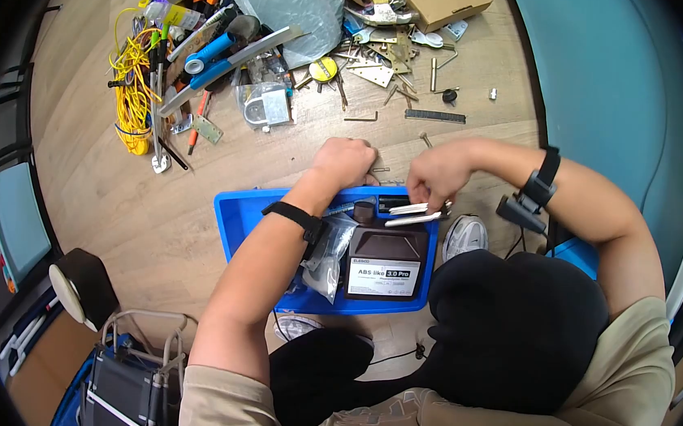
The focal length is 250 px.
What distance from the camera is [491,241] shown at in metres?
0.545

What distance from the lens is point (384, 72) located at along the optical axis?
418mm

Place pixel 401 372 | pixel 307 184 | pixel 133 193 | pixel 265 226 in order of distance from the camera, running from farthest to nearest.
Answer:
1. pixel 401 372
2. pixel 133 193
3. pixel 307 184
4. pixel 265 226

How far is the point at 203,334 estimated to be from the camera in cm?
21.9

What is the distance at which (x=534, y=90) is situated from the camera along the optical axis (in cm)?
39.7

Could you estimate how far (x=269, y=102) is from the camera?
432 mm

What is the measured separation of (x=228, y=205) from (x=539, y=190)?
1.768 ft

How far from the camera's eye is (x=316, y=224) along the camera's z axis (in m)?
0.343

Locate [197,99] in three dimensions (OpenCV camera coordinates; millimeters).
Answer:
(-326, -262, 454)

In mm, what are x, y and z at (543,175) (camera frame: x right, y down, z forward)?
(227, -47, 211)

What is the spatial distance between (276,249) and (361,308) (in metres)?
0.339

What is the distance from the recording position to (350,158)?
38.8 centimetres

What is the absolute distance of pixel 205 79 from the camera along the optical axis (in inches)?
14.65

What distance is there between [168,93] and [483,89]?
2.208ft

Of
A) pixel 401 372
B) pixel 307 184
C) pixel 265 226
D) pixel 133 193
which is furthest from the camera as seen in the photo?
pixel 401 372

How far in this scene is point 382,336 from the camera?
2.188ft

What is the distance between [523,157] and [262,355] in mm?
378

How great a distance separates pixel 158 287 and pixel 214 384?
697mm

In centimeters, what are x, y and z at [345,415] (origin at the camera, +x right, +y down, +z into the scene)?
(0.2, 22.5, 21.1)

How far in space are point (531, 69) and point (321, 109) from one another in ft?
1.660

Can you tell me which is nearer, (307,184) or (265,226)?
(265,226)

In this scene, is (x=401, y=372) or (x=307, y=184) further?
(x=401, y=372)

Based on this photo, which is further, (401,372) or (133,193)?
(401,372)
